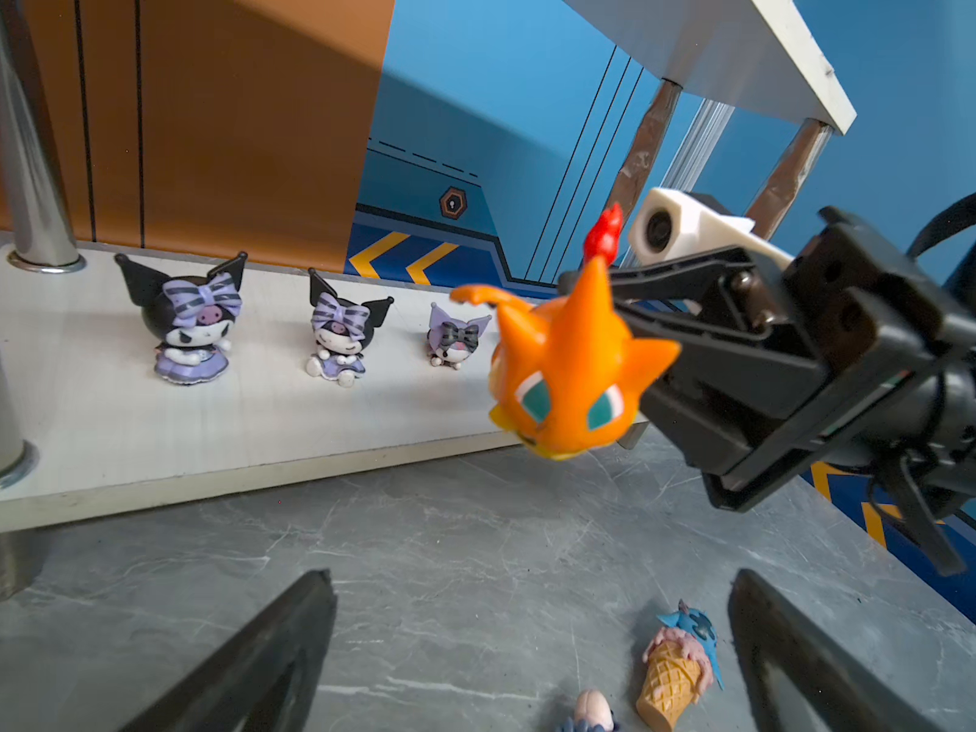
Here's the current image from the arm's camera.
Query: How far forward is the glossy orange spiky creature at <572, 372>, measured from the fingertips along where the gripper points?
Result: 1.3 cm.
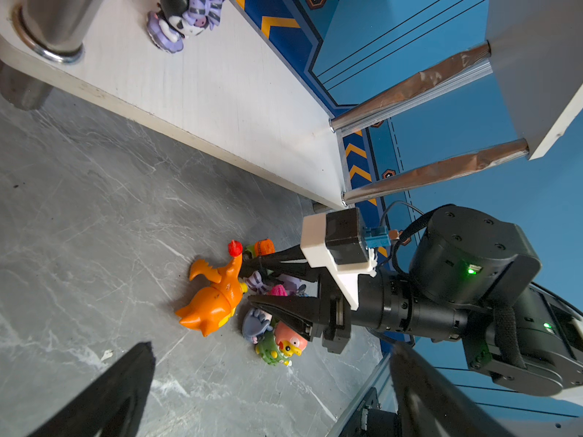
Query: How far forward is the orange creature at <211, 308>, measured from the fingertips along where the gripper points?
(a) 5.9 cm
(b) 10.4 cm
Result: b
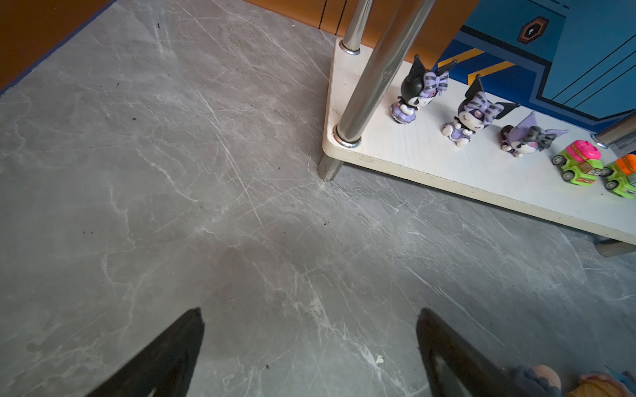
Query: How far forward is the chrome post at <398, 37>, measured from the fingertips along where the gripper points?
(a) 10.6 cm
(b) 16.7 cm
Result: a
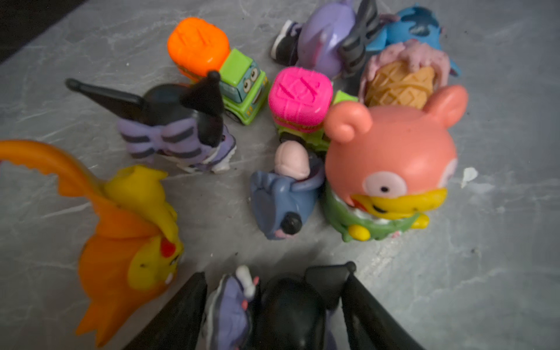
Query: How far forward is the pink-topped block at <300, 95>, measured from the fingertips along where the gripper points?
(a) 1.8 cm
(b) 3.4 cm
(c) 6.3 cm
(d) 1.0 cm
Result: b
